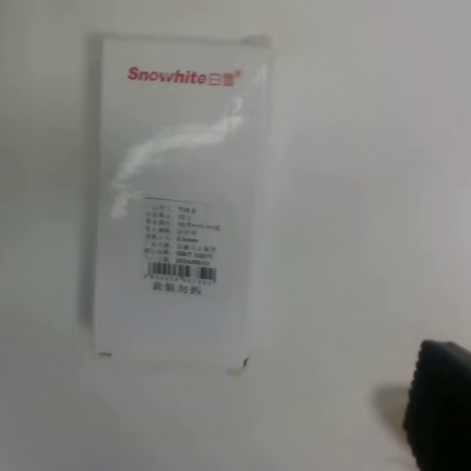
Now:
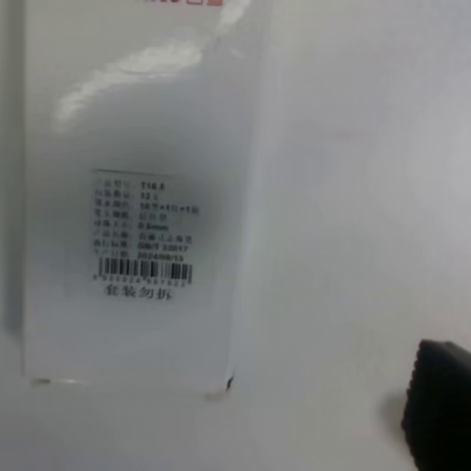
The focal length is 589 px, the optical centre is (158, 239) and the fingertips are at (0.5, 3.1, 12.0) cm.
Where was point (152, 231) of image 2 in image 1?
[186, 242]
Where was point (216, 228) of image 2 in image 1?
[233, 241]
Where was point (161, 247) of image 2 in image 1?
[193, 255]
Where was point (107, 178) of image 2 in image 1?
[154, 203]
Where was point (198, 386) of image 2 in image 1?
[220, 362]
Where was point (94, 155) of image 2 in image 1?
[146, 187]
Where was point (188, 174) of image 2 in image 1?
[212, 202]
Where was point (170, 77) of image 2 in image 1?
[200, 133]
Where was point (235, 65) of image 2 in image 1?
[245, 126]
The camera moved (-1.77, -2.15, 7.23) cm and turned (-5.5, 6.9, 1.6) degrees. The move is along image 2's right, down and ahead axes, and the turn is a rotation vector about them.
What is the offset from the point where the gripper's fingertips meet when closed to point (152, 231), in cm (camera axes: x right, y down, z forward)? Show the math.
Same point in image 1: (186, 242)
Lens distortion: small
Corrected for the turn = (186, 242) rotated by (5.5, -6.9, -1.6) degrees = (114, 185)
Disparity in y = 185 − 231 = -46 px
Pixels from centre = 185 − 239 = -54 px
Depth = (focal length × move down − pixels from centre × move ahead) ÷ disparity = (589 × (-2.15) − (-54) × 7.23) ÷ (-46) = (-1266.35 − (-390.42)) ÷ (-46) = -875.93 ÷ (-46) = 19.0 cm
Right of the camera = (x − centre x) × depth ÷ focal length = (152 − 158) × 19.0 ÷ 589 = -0.2 cm
Down from the camera = (y − centre y) × depth ÷ focal length = (231 − 239) × 19.0 ÷ 589 = -0.3 cm
From the fingertips = (right, down, depth) − fingertips = (-0.2, -0.3, 19.0) − (0.5, 3.1, 12.0) = (-0.7, -3.4, 7.0) cm
Would the fingertips close on that exact spot? no
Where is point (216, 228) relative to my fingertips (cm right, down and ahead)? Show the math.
Same point in image 1: (233, 241)
Lens distortion: small
Corrected for the turn = (233, 241) rotated by (5.5, -6.9, -1.6) degrees = (161, 183)
Disparity in x = 161 − 216 = -55 px
Pixels from centre = 161 − 158 = 3 px
Depth = (focal length × move right − pixels from centre × move ahead) ÷ disparity = (589 × (-1.77) − 3 × 7.23) ÷ (-55) = (-1042.53 − 21.69) ÷ (-55) = -1064.22 ÷ (-55) = 19.3 cm
Right of the camera = (x − centre x) × depth ÷ focal length = (216 − 158) × 19.3 ÷ 589 = 1.9 cm
Down from the camera = (y − centre y) × depth ÷ focal length = (228 − 239) × 19.3 ÷ 589 = -0.4 cm
From the fingertips = (right, down, depth) − fingertips = (1.9, -0.4, 19.3) − (0.5, 3.1, 12.0) = (1.4, -3.5, 7.3) cm
Would the fingertips close on that exact spot? no
